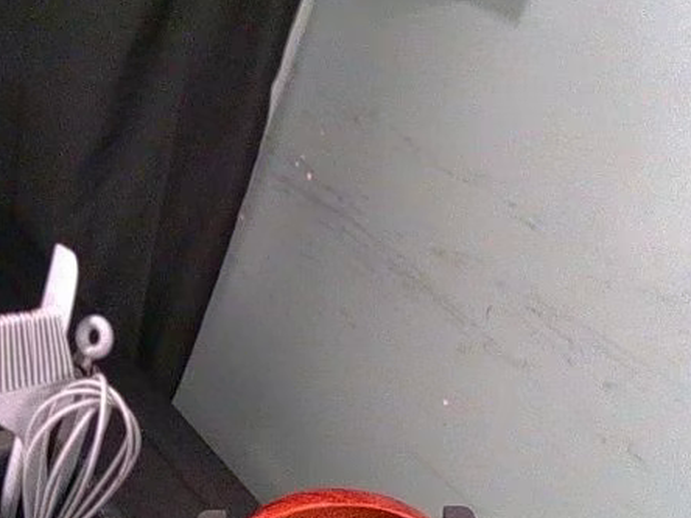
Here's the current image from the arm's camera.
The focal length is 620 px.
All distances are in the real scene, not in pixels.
The segment joining the point at (x=654, y=94) and the point at (x=294, y=308) has a length of 50.3 cm.
In this image, the depth of the point at (x=251, y=252) is roughly 91.7 cm.
Checking the point at (x=654, y=94) against the point at (x=231, y=112), the one with less depth is the point at (x=654, y=94).
Between the point at (x=466, y=282) and the point at (x=217, y=227), the greater distance from the camera belongs to the point at (x=217, y=227).
In the comparison between the point at (x=294, y=308) and the point at (x=567, y=371), the closer to the camera is the point at (x=567, y=371).
The 3D distance between the point at (x=231, y=112) and the point at (x=466, y=282) comes to 38.3 cm.
